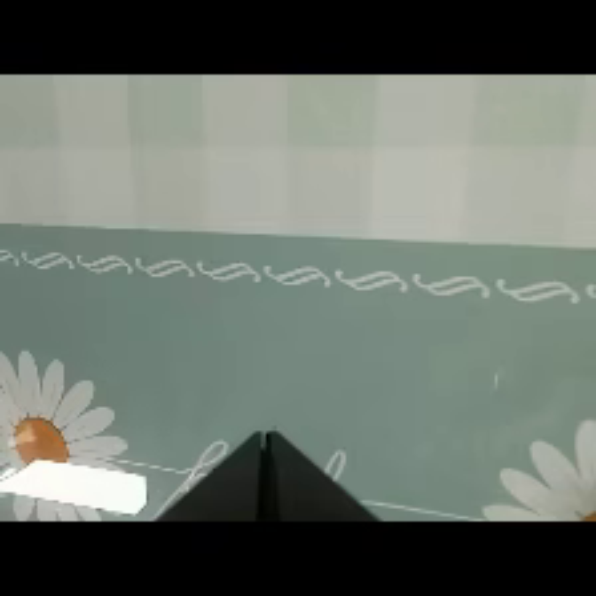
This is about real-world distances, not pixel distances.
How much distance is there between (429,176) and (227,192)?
3.86 inches

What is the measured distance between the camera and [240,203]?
306 millimetres

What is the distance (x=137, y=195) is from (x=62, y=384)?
129 mm

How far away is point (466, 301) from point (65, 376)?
9.30 inches

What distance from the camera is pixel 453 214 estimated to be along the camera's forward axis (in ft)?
0.899

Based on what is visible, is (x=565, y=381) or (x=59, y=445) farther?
(x=59, y=445)

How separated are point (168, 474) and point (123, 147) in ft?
0.623

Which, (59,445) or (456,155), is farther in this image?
(59,445)

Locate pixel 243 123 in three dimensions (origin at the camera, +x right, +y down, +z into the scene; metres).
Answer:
(-0.007, -0.100, 0.293)

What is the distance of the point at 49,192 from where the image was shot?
0.340 m

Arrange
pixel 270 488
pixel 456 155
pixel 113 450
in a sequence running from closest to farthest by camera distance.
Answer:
pixel 270 488 → pixel 456 155 → pixel 113 450

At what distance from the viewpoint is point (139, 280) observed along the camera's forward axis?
33.7 cm

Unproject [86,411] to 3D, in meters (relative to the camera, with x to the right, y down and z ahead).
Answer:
(-0.106, 0.049, 0.374)

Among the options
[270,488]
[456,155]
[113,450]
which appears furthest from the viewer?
[113,450]

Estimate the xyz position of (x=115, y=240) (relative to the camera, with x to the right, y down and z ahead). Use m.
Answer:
(-0.079, -0.050, 0.335)

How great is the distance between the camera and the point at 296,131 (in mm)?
285

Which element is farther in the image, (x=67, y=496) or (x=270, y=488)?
(x=67, y=496)

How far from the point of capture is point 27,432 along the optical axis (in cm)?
39.4

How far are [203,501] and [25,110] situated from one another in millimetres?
270

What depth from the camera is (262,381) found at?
331mm

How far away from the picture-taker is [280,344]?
32.1cm

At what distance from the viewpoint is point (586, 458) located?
28.7 cm

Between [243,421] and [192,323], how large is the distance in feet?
0.203
